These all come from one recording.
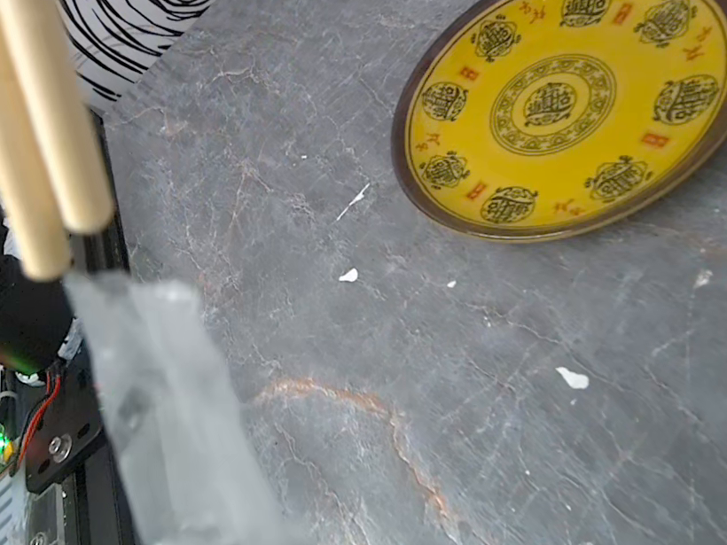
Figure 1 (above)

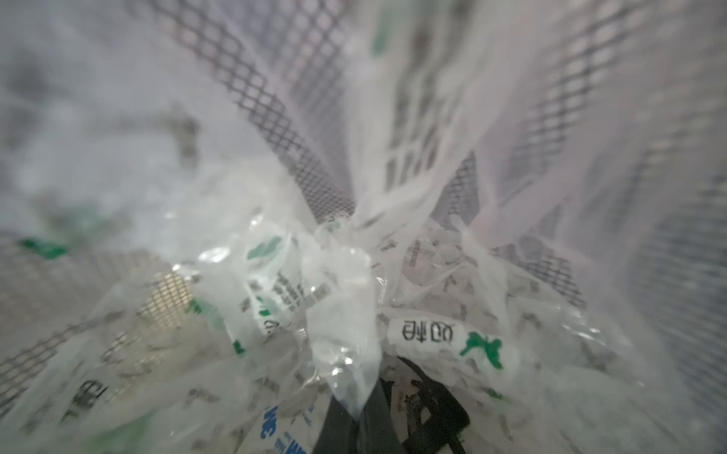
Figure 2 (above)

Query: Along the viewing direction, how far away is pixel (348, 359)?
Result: Estimated at 7.9 centimetres.
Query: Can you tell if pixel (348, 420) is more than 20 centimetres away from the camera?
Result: No.
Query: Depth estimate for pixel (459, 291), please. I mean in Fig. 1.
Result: Maybe 27.1 centimetres.
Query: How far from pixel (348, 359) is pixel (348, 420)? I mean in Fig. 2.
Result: They're about 1.6 centimetres apart.
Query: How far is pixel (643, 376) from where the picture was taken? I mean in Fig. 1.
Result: 22.1 centimetres from the camera.
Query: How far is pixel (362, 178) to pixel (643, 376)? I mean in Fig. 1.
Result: My estimate is 17.0 centimetres.
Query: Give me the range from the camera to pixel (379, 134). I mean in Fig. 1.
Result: 34.3 centimetres, roughly.
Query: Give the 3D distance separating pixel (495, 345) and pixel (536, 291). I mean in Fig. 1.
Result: I'd say 2.7 centimetres.
